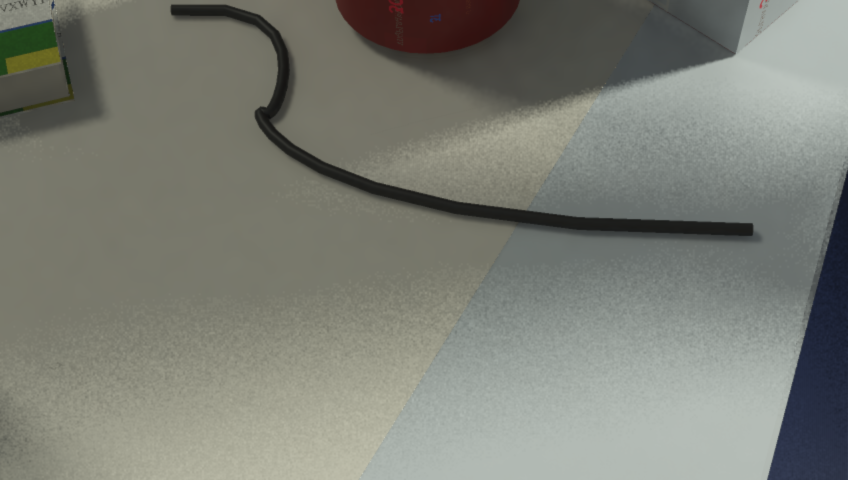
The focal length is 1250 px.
| the point at (457,43) distance from lens | 46.9 cm |
| depth of the point at (3,336) | 40.8 cm |
| est. distance the point at (502,210) to the point at (546,245) | 1.9 cm |
| the point at (616,146) camera distance | 45.0 cm |
| real distance the point at (150,147) to the point at (3,336) | 8.8 cm |
